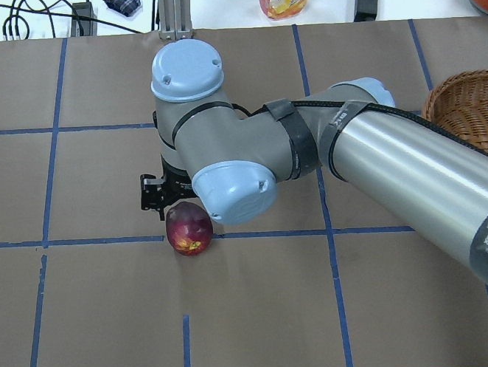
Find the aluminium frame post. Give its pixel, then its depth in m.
(175, 20), 1.025 m
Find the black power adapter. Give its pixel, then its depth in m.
(366, 8), 1.152 m
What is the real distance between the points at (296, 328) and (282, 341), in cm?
3.1
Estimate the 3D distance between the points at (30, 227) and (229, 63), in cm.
51.0
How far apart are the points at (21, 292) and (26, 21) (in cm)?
68.5
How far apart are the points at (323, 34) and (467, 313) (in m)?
0.61
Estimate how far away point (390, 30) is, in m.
1.04
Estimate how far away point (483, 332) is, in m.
0.79
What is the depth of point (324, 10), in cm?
118.9
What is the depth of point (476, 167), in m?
0.37
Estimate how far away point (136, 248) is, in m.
0.88
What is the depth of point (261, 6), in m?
1.18
